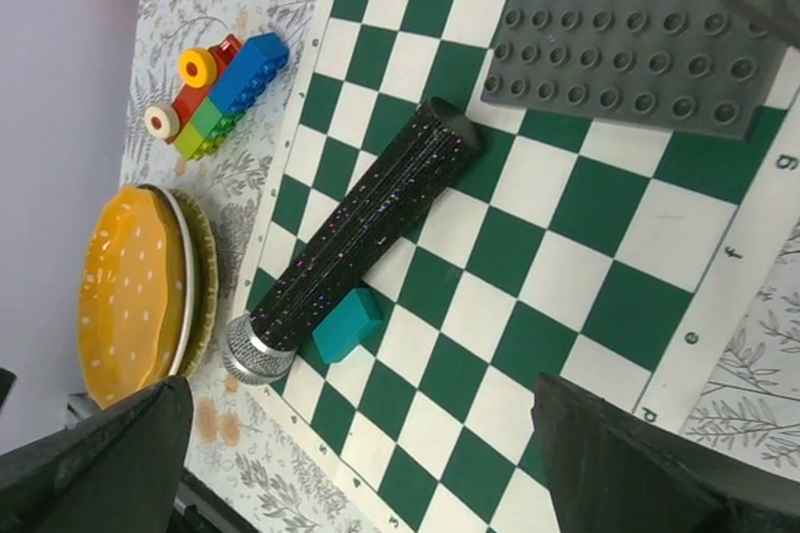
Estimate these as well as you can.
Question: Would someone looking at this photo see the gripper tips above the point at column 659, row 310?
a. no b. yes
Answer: a

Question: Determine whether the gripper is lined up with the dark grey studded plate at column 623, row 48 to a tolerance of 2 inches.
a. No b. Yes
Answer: a

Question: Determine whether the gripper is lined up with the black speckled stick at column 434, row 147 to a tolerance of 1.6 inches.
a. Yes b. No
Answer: b

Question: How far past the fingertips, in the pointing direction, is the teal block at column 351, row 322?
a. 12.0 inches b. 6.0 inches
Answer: b

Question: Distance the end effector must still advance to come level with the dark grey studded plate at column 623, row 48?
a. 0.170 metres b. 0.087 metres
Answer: a

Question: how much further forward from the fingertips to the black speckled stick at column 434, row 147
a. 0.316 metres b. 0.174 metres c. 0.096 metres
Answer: b

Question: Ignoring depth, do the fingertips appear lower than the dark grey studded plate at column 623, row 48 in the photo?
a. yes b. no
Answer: a

